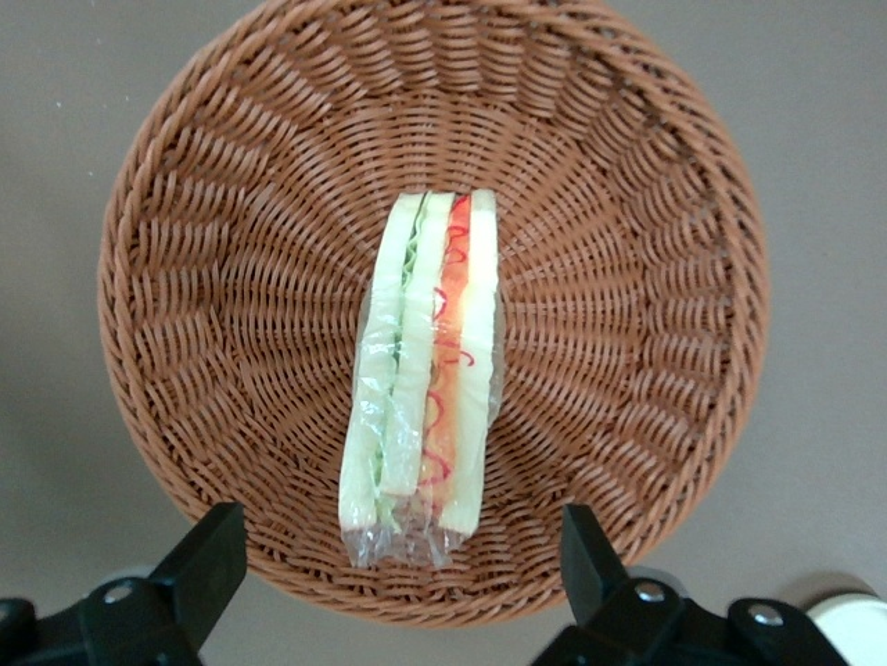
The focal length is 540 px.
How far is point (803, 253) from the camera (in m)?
0.275
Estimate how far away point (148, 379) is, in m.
0.251
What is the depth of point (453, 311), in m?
0.209
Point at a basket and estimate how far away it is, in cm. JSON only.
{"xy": [653, 210], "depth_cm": 24.8}
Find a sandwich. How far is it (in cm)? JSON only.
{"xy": [424, 382], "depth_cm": 19.2}
